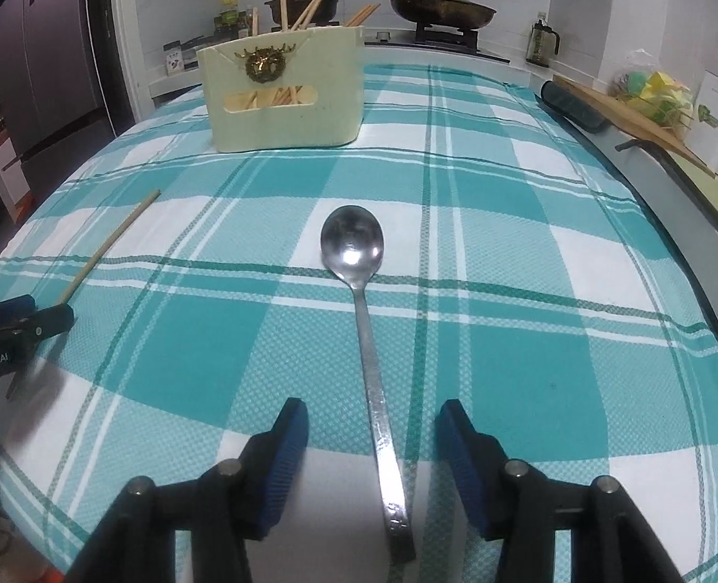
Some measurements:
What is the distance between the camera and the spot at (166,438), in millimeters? Depth: 114 millimeters.
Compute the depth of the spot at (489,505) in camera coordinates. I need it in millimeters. 59 millimeters.
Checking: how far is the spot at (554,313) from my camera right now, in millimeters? Around 156 millimeters.
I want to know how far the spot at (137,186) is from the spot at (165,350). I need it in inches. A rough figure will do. That's roughly 10 inches.
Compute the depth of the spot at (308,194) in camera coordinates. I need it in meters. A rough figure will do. About 0.24 meters from the camera.
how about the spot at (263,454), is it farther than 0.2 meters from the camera no
